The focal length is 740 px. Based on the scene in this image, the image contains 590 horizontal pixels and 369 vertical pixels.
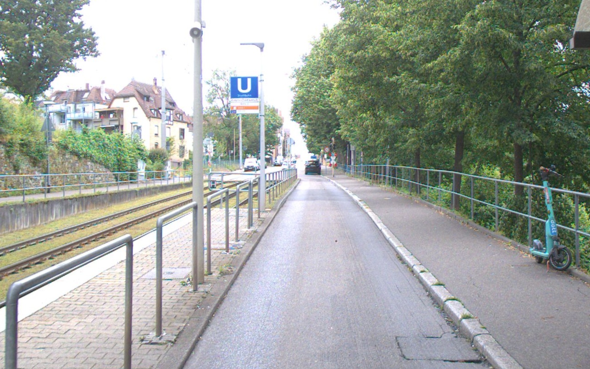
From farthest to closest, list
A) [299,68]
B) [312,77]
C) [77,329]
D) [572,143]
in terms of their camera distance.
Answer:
[299,68], [312,77], [572,143], [77,329]

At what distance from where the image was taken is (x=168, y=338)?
6190 millimetres

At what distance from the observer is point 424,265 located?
10.2 metres

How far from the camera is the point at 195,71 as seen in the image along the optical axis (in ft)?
27.9

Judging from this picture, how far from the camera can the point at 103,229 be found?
25621 mm

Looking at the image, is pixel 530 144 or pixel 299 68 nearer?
pixel 530 144

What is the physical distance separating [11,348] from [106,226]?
23.9 meters

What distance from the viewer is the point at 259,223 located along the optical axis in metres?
15.9

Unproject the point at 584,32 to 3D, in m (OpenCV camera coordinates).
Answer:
(2.29, -1.15, 5.71)

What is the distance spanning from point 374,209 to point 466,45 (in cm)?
715

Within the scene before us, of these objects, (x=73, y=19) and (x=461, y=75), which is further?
(x=73, y=19)

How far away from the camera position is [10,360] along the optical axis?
3.08m

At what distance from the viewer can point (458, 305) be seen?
24.8 ft

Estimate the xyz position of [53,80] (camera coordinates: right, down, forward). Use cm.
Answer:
(-1631, -672, 5073)

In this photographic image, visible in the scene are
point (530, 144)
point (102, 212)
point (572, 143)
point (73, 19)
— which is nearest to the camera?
point (572, 143)

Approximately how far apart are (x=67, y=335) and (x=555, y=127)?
9.47 meters

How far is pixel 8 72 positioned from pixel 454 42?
38180 millimetres

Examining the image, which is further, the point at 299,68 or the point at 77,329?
the point at 299,68

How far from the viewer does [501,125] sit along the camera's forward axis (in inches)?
543

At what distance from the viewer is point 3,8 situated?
4592cm

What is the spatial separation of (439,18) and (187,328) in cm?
959

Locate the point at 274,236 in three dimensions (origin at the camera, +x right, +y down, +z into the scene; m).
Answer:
(-0.39, 0.93, 14.10)

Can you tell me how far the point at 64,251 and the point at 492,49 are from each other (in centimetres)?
1260
